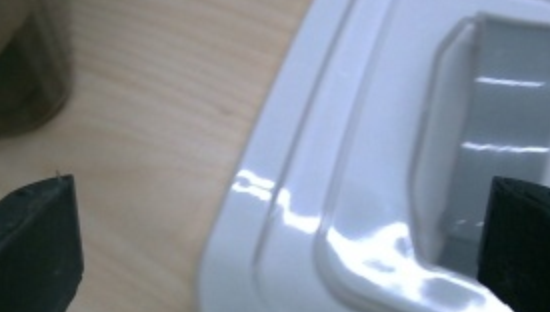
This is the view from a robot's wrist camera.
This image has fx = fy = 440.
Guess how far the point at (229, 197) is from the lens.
approximately 16.6 centimeters

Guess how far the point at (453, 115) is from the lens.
approximately 19.6 centimeters

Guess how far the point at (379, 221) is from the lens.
approximately 16.7 centimeters

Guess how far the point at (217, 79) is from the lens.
approximately 19.4 centimeters

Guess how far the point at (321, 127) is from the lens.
approximately 18.6 centimeters

